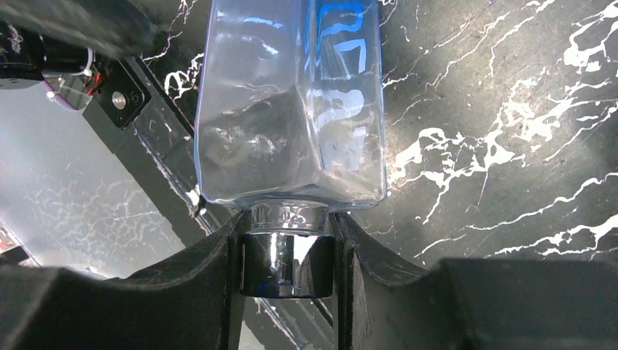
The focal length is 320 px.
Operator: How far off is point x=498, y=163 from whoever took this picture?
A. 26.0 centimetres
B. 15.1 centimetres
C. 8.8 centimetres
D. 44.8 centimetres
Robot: A
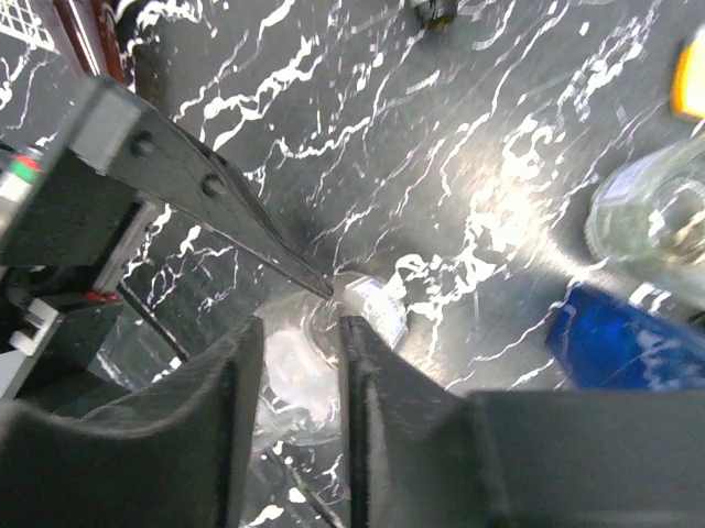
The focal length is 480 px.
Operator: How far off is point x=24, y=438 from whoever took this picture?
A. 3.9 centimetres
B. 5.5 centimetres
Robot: A
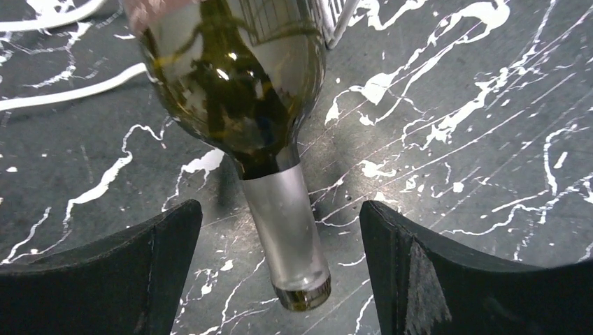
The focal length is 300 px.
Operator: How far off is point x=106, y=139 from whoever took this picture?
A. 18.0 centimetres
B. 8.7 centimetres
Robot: A
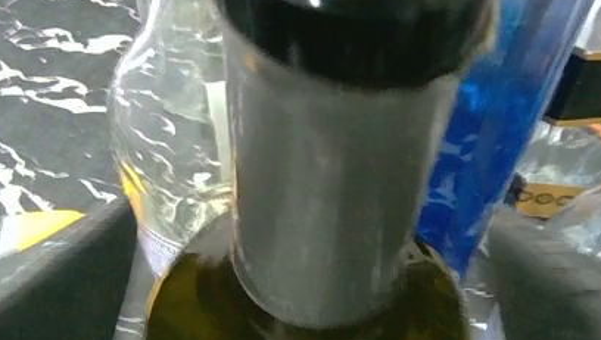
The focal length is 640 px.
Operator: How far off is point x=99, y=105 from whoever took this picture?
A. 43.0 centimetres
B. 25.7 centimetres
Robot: A
